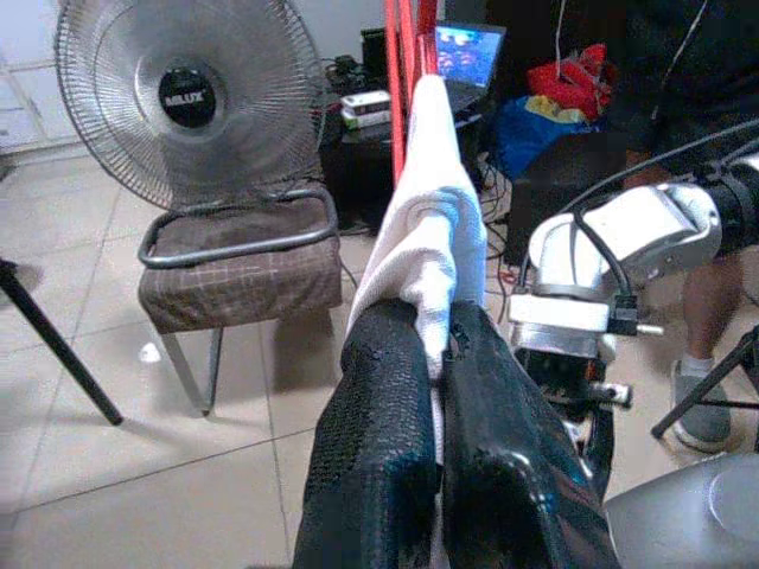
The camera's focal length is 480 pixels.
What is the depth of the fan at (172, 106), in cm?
88.5
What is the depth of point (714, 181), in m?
0.334
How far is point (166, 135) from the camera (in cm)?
90.6
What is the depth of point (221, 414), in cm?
121.8
